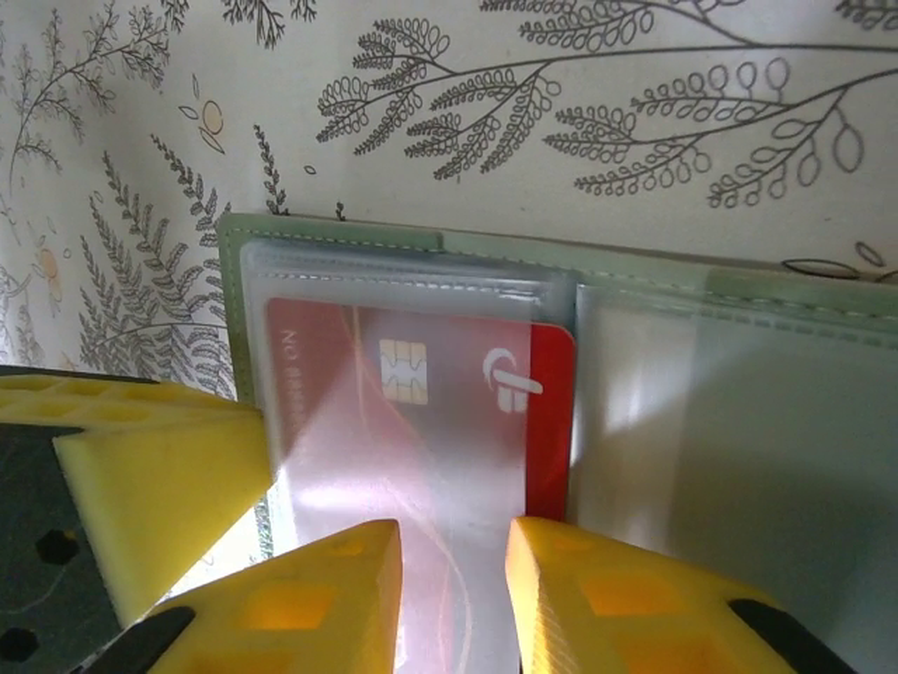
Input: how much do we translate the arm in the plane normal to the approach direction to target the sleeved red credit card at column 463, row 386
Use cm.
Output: right by 0.1 cm, up by 2.3 cm
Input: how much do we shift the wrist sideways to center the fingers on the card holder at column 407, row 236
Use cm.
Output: left by 0.9 cm
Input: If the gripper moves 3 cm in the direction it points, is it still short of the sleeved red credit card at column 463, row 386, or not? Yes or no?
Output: no
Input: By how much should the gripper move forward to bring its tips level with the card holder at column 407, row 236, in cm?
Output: 2.8 cm
